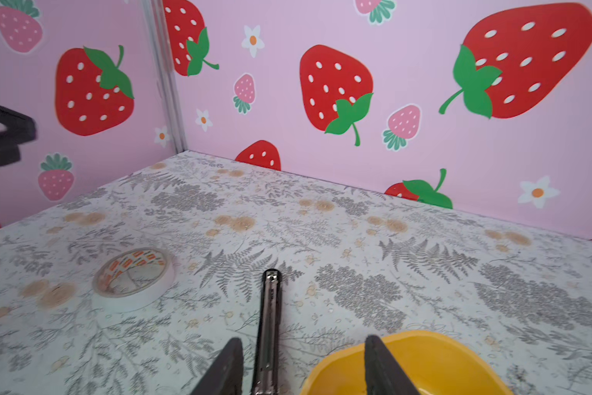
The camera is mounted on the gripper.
**Question:** Which way is the yellow plastic tray @ 463,390 from the hand, and how far along each of the hand's axes? Roughly is fine.
**Answer:** 142 mm right, 152 mm down, 70 mm forward

